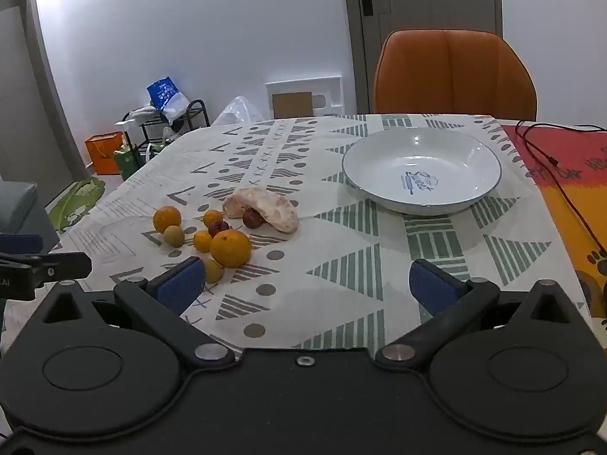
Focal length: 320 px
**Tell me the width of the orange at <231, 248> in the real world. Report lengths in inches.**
1.7 in.

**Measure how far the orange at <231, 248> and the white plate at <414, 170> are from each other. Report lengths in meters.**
0.266 m.

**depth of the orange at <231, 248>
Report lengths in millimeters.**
310 mm.

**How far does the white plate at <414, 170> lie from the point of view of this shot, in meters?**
0.426 m.

